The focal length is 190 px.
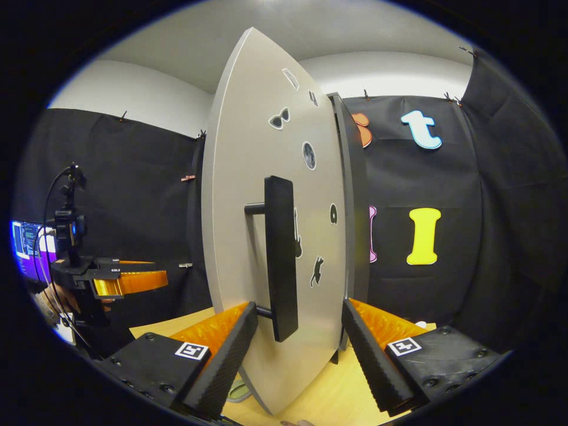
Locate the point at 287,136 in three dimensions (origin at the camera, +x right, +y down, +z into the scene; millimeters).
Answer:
(4, -101, 205)

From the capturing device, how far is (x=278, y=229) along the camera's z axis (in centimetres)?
13.0

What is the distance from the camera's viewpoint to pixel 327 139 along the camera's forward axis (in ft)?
1.09

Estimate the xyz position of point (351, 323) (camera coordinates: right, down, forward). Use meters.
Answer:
(0.046, 0.088, 0.106)

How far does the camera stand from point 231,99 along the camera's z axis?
0.13 m

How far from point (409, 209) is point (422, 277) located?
1.227ft

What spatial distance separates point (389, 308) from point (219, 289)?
966mm

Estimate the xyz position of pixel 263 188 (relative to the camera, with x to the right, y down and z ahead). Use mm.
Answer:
(-18, -24, 162)

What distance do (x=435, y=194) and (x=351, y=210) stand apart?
61.5 cm

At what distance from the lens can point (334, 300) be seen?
1.030ft

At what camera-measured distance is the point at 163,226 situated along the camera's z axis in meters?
1.04

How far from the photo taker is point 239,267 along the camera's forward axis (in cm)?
13.0

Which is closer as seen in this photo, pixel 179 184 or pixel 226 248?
pixel 226 248

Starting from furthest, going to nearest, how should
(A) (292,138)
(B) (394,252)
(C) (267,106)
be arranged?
(B) (394,252), (A) (292,138), (C) (267,106)

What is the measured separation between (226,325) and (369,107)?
1.11 m

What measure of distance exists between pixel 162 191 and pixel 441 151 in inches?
64.23

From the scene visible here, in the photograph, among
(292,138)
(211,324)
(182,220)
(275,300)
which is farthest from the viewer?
(182,220)

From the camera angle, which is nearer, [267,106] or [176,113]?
[267,106]

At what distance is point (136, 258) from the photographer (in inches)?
37.60

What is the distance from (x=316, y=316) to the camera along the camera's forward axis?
243 mm

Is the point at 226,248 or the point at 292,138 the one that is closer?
the point at 226,248

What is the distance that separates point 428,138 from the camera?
654 millimetres

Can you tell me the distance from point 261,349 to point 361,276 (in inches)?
14.90
